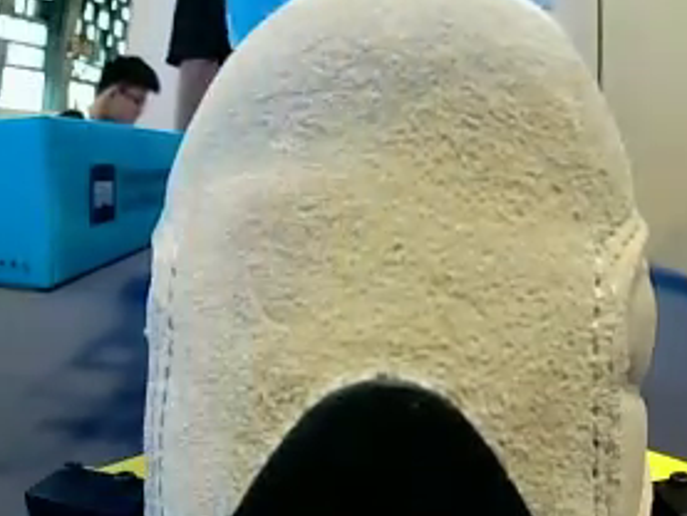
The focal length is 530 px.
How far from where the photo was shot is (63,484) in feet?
0.238

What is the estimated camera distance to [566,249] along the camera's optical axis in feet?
0.188

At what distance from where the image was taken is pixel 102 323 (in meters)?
0.323

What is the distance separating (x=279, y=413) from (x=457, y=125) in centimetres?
3.9

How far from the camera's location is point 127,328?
317 mm

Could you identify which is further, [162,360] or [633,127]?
[633,127]

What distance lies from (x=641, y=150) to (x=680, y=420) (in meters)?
2.142

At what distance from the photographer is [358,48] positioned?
0.061 metres

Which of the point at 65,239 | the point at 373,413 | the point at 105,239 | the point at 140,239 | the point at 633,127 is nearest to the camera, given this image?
the point at 373,413

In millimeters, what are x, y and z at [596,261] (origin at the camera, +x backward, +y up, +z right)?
(-57, -1, 30)

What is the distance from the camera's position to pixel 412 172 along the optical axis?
0.059 meters

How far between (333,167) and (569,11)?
230.6 cm

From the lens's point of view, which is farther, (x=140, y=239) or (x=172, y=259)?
(x=140, y=239)

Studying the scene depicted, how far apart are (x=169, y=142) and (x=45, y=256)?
0.303 m

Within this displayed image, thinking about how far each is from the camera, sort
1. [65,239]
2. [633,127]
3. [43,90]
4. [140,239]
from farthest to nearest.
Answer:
[43,90], [633,127], [140,239], [65,239]

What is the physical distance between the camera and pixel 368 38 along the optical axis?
61mm

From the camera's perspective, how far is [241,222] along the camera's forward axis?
0.062 meters

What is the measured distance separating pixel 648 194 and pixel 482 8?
2.319 m

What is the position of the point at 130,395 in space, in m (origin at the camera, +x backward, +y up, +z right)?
(-0.225, -0.064, -0.100)

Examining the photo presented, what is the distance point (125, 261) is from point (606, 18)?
2.163m

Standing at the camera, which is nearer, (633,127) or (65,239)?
(65,239)

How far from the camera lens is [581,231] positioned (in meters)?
0.058

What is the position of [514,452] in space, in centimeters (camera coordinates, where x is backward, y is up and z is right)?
(-5.2, -2.1, 1.8)
